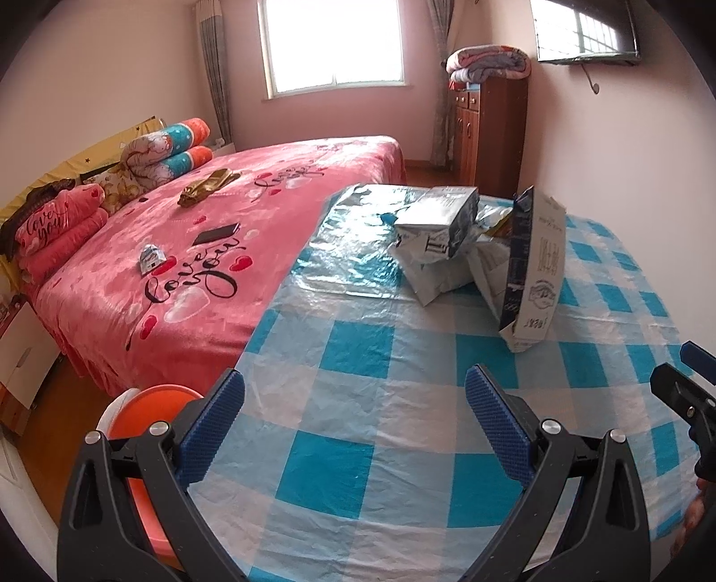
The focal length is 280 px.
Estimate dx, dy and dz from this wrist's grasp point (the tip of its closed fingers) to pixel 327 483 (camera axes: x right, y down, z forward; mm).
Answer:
(-17, 91, 18)

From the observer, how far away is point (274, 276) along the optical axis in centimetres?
49.5

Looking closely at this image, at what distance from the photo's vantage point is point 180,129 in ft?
4.793

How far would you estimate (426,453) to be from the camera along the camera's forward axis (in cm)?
16.1

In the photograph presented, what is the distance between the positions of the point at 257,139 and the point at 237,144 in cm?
27.0

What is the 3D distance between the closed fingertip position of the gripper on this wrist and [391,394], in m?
0.086

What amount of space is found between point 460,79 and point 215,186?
1.604 m

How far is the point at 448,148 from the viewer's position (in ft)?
7.373

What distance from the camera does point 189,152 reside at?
5.310 ft

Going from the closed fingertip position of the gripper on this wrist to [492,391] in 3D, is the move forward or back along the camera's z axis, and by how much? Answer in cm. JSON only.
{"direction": "back", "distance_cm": 4.4}

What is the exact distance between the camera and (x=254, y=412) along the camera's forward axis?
0.621 ft

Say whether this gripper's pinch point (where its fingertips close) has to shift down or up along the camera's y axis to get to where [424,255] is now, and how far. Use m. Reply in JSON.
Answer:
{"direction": "up", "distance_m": 0.068}

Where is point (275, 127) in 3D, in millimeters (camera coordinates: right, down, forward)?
(-841, -1762, 2476)

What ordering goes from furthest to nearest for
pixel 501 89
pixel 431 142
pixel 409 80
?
pixel 431 142 > pixel 409 80 > pixel 501 89

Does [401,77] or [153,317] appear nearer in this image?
[153,317]

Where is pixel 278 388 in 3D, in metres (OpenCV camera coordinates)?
(-0.061, 0.077, 0.206)

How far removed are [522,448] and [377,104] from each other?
2847 millimetres

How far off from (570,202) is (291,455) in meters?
1.297

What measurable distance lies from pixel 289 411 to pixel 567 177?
1330mm

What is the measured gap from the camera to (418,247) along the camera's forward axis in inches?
9.57

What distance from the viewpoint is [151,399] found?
0.281m

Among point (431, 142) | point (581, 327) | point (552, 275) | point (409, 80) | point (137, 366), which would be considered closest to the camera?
point (552, 275)

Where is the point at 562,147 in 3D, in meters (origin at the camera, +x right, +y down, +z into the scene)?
(0.945, -0.659, 0.843)

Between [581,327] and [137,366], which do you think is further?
[137,366]

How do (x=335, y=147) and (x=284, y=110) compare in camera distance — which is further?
(x=284, y=110)

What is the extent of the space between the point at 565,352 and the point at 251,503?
0.299m

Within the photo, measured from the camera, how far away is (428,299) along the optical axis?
0.872 feet
